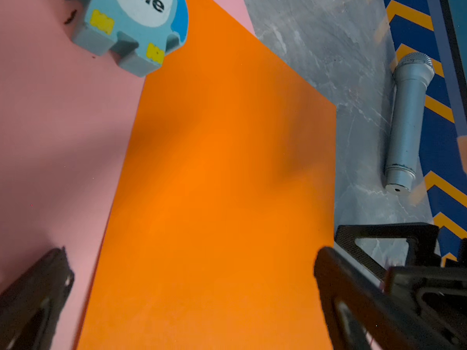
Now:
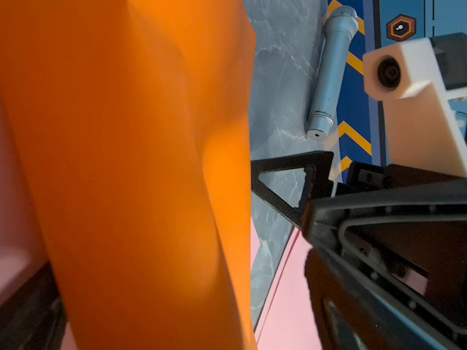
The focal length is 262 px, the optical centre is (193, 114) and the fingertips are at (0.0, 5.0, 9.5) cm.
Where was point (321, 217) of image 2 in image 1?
[400, 281]
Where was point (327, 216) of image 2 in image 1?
[406, 280]
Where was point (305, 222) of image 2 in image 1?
[386, 283]
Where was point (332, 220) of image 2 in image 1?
[411, 285]
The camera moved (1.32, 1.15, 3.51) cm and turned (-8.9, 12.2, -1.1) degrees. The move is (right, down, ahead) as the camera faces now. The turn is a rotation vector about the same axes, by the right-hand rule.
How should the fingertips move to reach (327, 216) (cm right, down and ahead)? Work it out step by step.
In image 1: (406, 280)
Lens distortion: small, but non-square pixels can throw off triangulation
Depth by eye ≈ 10.8 cm
Right of the camera ≈ 5.5 cm
Down from the camera ≈ 3.9 cm
Offset = (right, down, depth) - fingertips = (5.5, 3.9, 10.8) - (0.0, 5.0, 9.5) = (5.5, -1.1, 1.3) cm
Would the fingertips close on that exact spot? no
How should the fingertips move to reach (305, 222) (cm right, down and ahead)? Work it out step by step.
In image 1: (386, 283)
Lens distortion: small
With the camera's turn undone = (386, 283) rotated by (8.9, -12.2, 1.1) degrees = (298, 218)
Shift in x = 298 - 305 = -7 px, too small to triangulate
Depth by eye ≈ 11.1 cm
Right of the camera ≈ 4.7 cm
Down from the camera ≈ 4.3 cm
Offset = (right, down, depth) - fingertips = (4.7, 4.3, 11.1) - (0.0, 5.0, 9.5) = (4.7, -0.7, 1.6) cm
Would the fingertips close on that exact spot? no
